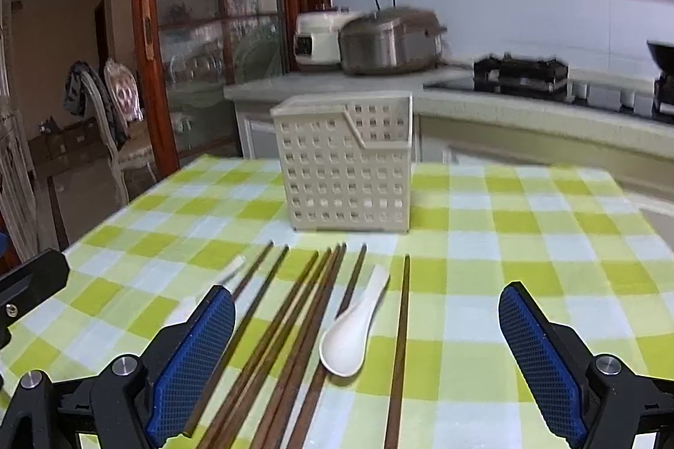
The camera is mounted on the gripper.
measured depth of the broad white spoon at [343, 341]: 257mm.
measured depth of the basket at [343, 146]: 384mm.
estimated width of the basket at [343, 146]: 142mm.
